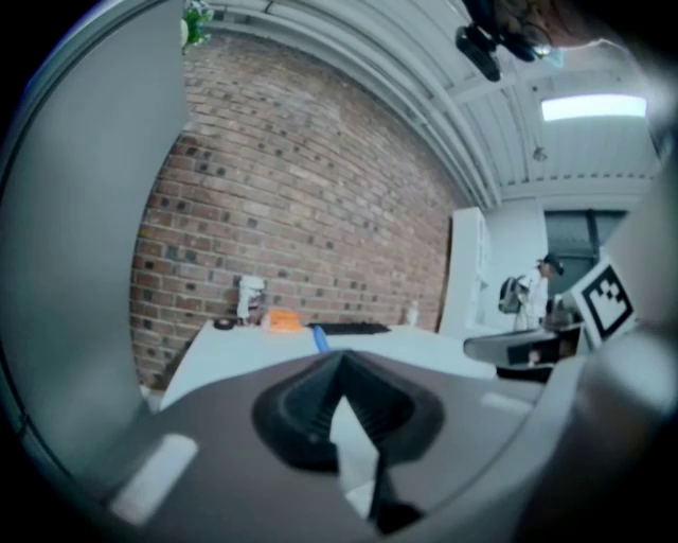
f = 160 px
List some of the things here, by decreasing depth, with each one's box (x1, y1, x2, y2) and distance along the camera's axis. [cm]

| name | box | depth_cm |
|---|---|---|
| white cabinet | [439, 208, 492, 339] | 120.9 |
| small white bottle | [407, 300, 418, 327] | 101.6 |
| black keyboard | [307, 322, 390, 335] | 75.6 |
| orange box | [268, 310, 303, 332] | 56.6 |
| white figurine | [237, 276, 265, 326] | 51.0 |
| black round object | [214, 318, 235, 330] | 46.2 |

